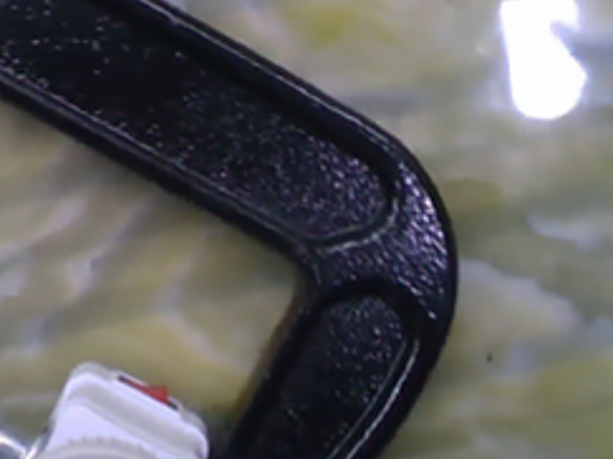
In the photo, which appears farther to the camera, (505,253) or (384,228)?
(505,253)

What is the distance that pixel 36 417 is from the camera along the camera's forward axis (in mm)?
321

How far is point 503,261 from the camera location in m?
0.336

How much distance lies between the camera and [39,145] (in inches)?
12.41

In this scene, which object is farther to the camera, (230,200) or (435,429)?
(435,429)

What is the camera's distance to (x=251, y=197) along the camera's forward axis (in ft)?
1.021

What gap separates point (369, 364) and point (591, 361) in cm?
6.7

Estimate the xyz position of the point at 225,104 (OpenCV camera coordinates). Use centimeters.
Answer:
(-2.2, -3.4, 30.9)

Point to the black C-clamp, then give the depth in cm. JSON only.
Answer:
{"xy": [54, 26], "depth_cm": 30.1}

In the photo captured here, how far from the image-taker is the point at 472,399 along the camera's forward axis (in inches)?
13.28

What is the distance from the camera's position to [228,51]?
1.014ft

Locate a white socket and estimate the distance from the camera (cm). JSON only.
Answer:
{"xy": [124, 414], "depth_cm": 29.7}

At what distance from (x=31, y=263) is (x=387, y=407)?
10.6 cm

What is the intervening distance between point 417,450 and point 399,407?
0.080 feet

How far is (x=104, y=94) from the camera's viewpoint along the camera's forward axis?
30.4 centimetres

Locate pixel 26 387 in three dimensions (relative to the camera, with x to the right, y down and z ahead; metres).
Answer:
(-0.079, 0.045, 0.319)

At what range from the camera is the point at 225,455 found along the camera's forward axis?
0.310 m

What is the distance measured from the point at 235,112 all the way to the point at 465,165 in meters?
0.068
